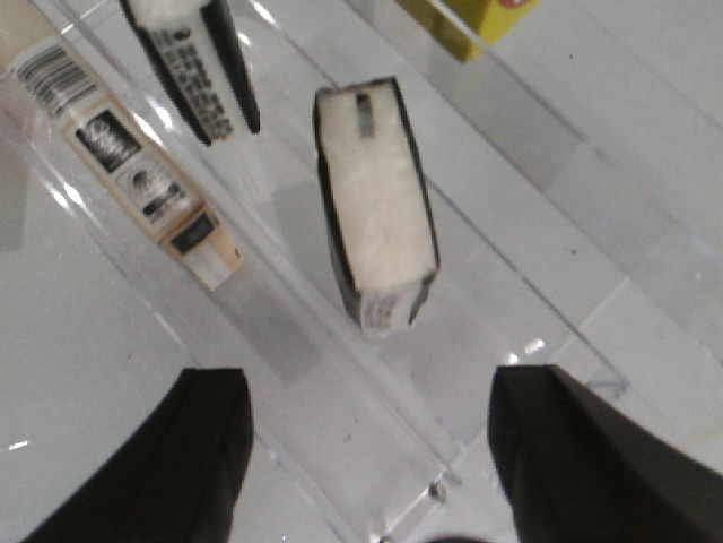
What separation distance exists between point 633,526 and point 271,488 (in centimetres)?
21.3

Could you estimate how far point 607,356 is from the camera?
28.1 centimetres

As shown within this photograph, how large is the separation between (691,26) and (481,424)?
0.264 meters

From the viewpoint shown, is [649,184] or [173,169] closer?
[173,169]

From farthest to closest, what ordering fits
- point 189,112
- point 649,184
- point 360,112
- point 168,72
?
point 649,184 > point 189,112 > point 168,72 > point 360,112

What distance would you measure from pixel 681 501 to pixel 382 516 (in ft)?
0.695

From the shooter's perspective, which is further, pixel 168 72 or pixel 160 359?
pixel 160 359

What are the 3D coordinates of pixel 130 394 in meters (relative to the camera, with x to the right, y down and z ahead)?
(-0.108, 0.065, 0.267)

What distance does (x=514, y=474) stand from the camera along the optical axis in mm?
97

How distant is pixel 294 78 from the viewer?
0.311m

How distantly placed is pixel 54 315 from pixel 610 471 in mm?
269

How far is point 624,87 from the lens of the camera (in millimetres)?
319

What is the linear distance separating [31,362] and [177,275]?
0.258ft

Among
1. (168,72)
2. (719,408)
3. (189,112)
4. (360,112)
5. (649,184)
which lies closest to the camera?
(360,112)

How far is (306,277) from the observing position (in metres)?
0.284

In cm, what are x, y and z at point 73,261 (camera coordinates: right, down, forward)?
(-14.3, 0.2, 28.2)

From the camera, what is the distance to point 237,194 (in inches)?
11.52

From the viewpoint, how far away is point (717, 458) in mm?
270

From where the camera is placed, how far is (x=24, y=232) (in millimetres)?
285

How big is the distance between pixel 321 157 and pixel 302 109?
0.179 meters

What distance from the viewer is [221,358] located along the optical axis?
0.896ft

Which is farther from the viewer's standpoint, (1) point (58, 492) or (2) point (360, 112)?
(1) point (58, 492)

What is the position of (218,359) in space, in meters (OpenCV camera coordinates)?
(-0.068, 0.049, 0.273)
